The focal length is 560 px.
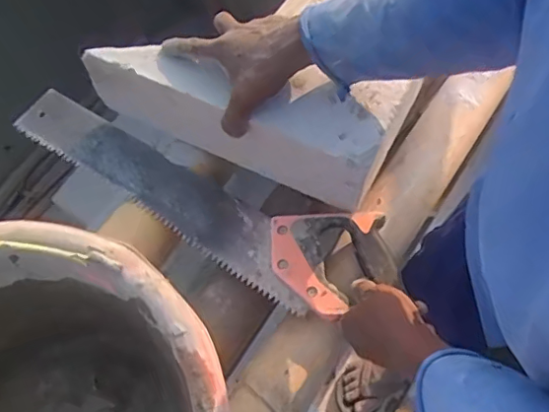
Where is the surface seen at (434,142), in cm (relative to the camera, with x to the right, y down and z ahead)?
(18.8, -7.5, 65.9)

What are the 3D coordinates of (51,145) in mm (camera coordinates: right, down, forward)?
(-269, -73, 679)

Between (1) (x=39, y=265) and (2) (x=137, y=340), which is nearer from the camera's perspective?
(1) (x=39, y=265)

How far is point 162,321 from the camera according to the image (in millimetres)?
387

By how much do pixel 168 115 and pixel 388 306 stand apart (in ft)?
1.100

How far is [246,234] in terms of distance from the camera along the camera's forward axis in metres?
0.599

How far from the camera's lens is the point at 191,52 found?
0.570m

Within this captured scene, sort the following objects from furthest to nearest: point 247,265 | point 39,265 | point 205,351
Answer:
point 247,265 > point 39,265 > point 205,351

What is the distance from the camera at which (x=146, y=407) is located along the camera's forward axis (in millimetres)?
529

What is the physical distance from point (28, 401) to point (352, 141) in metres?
0.401

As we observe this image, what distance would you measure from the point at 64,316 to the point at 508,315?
0.400 metres

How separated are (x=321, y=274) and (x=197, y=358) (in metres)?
0.213

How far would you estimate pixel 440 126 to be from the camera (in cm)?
66.9

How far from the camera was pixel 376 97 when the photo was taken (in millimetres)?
559

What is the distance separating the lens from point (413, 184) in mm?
627

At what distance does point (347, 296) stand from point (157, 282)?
22.4 centimetres

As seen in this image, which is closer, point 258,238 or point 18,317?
point 18,317

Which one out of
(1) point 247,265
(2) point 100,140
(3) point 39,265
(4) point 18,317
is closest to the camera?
(3) point 39,265

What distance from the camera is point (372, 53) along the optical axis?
47.7cm

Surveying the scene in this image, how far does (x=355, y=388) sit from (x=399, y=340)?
67.5cm

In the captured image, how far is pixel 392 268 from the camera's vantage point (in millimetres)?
566

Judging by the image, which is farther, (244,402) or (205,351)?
(244,402)

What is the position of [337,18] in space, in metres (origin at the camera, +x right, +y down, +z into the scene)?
(0.053, -0.159, 0.473)
